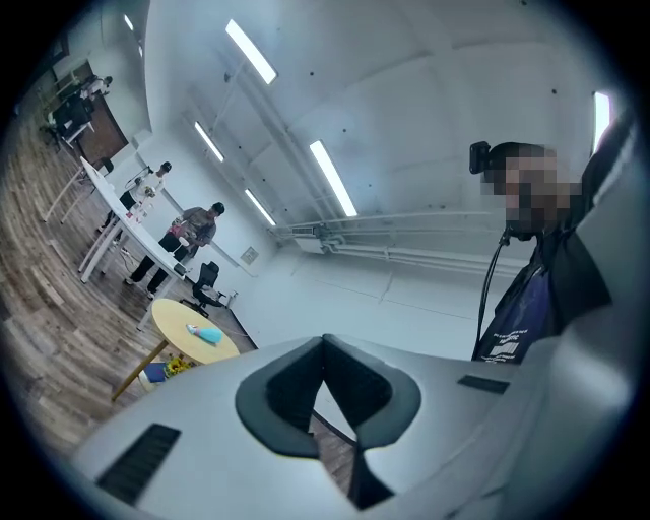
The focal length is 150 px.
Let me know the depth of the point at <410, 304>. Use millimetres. about 2339 millimetres
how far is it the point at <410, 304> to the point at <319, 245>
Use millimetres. about 2550 millimetres
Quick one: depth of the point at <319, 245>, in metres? about 3.988 metres
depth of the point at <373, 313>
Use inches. about 101.9 inches
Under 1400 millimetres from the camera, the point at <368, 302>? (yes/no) no
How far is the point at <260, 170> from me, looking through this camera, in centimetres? about 378.6 centimetres
